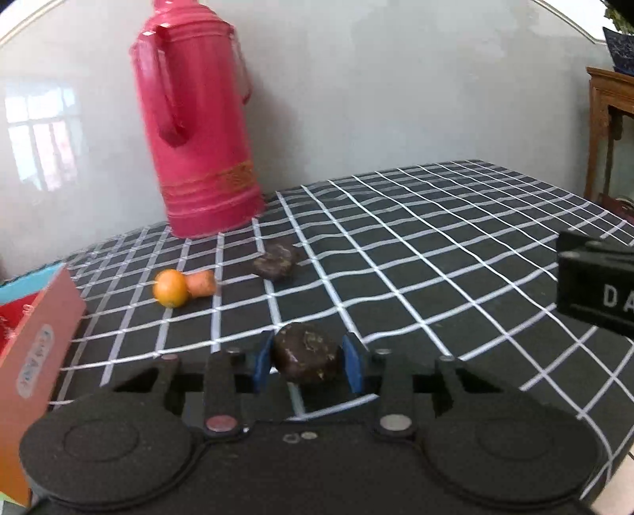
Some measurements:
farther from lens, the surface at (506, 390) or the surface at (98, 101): The surface at (98, 101).
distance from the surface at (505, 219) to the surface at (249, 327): 315 mm.
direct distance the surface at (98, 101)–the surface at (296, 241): 444 mm.
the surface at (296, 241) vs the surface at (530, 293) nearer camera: The surface at (530, 293).
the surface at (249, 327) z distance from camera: 208 mm.
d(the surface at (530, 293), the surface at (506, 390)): 169 mm.
